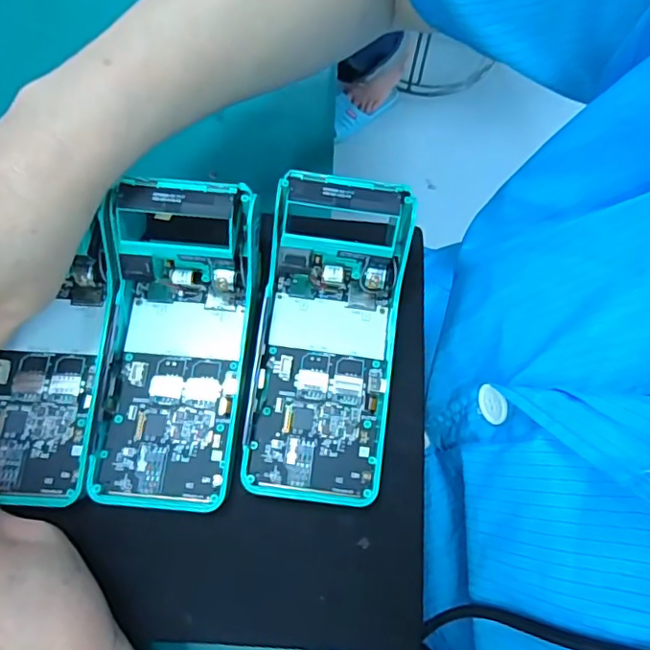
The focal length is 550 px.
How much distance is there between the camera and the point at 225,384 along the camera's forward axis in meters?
0.31

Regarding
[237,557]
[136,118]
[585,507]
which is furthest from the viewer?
[237,557]

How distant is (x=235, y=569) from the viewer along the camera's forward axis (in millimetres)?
290

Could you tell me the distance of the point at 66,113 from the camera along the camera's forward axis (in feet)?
0.81

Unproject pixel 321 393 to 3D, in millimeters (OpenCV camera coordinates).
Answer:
(-2, 39, 312)

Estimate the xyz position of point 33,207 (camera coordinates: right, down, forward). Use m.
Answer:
(-0.129, -0.052, 0.243)

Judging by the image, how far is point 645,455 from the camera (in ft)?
0.61

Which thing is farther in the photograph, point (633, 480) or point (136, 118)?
point (136, 118)

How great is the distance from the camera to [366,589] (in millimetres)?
293

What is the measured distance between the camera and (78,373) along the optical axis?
315 millimetres

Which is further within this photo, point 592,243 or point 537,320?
point 537,320

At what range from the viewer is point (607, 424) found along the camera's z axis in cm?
20.0

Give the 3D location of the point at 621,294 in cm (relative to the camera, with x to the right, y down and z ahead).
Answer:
(11.7, -1.2, 21.8)

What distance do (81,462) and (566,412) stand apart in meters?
0.24

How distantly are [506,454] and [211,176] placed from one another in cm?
26.7

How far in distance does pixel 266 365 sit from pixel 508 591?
0.537 feet

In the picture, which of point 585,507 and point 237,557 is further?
point 237,557

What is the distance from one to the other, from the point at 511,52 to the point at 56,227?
0.776 ft

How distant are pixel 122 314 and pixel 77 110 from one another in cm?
11.1

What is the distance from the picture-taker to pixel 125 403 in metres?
0.31

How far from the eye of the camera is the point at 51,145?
0.25m

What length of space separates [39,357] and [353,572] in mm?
213

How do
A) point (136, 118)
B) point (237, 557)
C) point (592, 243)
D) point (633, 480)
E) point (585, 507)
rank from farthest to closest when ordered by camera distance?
point (237, 557) > point (136, 118) > point (592, 243) > point (585, 507) > point (633, 480)
